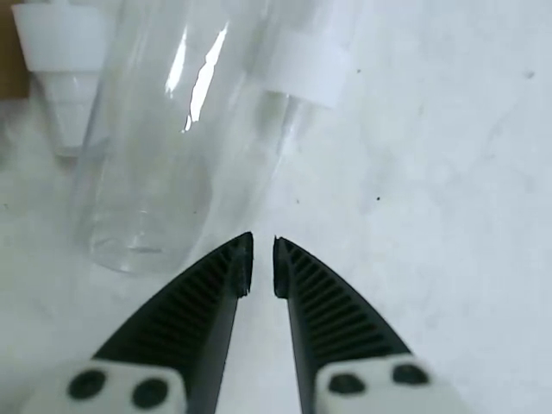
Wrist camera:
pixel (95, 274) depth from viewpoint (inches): 6
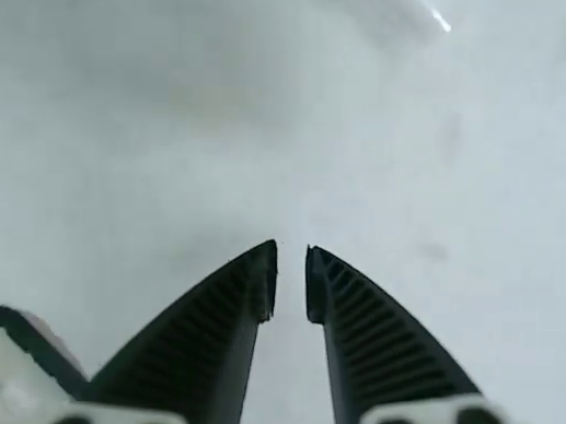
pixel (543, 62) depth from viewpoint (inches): 6
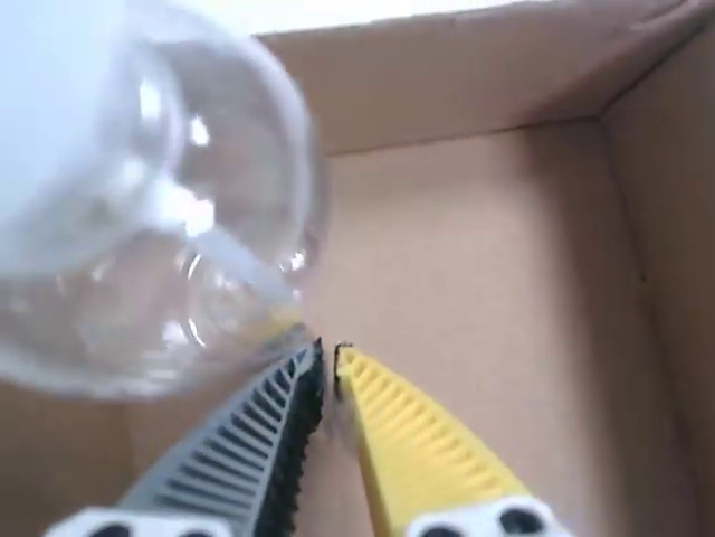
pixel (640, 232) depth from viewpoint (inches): 6
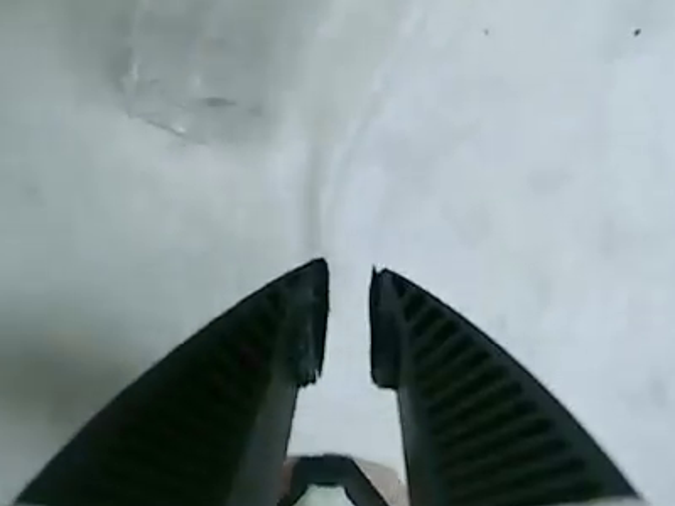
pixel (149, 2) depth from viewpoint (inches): 7
